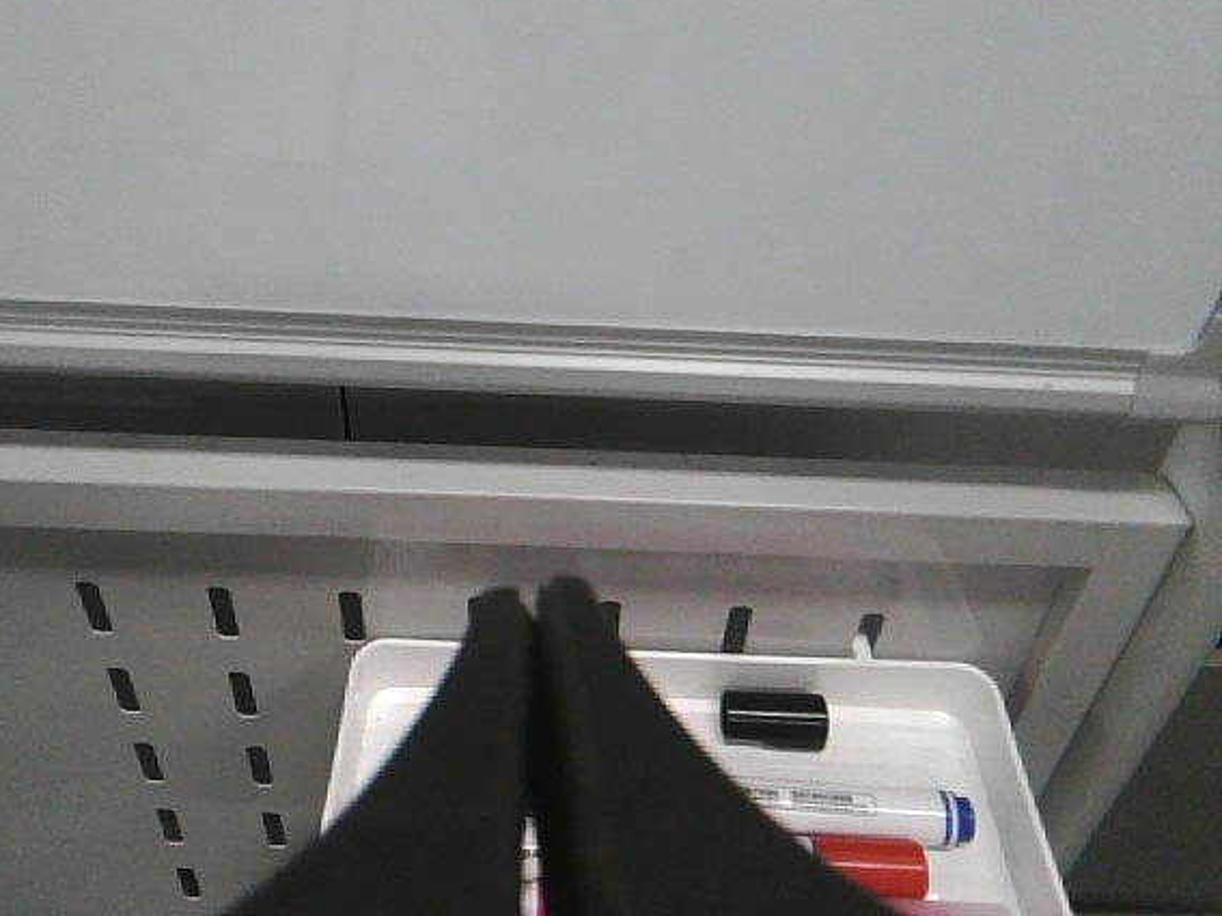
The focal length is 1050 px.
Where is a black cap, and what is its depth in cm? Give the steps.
Pixel: (787, 720)
Edges: (720, 715), (827, 723)
Span in the image = √((827 - 720)² + (723 - 715)²) = 107 px
Actual span ≈ 3.3 cm
Distance from the camera = focal length × actual span / span in the image = 1050 × 3.3 / 107 = 32.4 cm
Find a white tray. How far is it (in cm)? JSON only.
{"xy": [912, 723], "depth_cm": 33.4}
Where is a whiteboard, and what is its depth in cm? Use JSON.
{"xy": [759, 108], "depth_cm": 22.1}
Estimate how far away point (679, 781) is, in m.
0.07
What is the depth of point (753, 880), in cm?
6.3
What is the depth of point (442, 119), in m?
0.22
